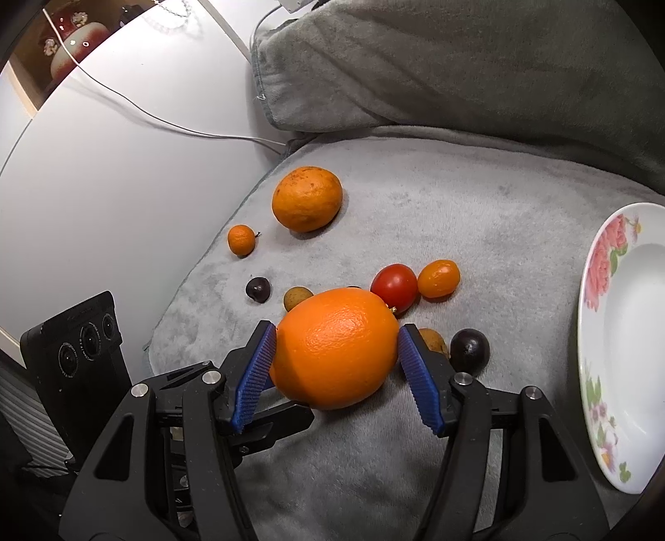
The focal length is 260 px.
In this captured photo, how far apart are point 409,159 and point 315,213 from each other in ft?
0.394

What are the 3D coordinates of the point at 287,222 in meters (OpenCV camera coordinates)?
(-0.044, -0.046, 0.244)

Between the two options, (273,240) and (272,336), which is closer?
(272,336)

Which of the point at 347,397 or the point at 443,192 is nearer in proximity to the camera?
the point at 347,397

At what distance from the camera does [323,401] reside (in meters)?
0.112

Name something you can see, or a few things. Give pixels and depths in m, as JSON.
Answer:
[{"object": "red cherry tomato", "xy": [394, 287], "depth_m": 0.155}, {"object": "small mandarin", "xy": [241, 240], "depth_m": 0.288}, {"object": "big mandarin", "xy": [308, 198], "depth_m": 0.225}, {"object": "grey fleece blanket", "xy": [478, 225], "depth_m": 0.169}, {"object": "dark round fruit", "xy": [470, 348], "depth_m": 0.114}, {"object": "small oval orange fruit", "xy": [439, 278], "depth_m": 0.148}]

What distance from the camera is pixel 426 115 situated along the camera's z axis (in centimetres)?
23.5

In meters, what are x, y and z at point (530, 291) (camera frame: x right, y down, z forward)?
(0.124, 0.014, 0.126)

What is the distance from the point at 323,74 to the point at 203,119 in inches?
7.51

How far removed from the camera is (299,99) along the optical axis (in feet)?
1.002

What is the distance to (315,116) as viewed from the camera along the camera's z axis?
31.7 centimetres

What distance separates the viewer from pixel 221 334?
0.242 m

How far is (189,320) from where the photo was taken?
28.5 cm

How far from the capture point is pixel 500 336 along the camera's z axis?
12.4cm

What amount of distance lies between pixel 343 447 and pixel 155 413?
0.373 feet

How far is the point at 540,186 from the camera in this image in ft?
0.500

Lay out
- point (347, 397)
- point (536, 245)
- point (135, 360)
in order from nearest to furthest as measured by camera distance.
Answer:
point (347, 397), point (536, 245), point (135, 360)

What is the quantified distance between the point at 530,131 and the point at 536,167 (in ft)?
0.122
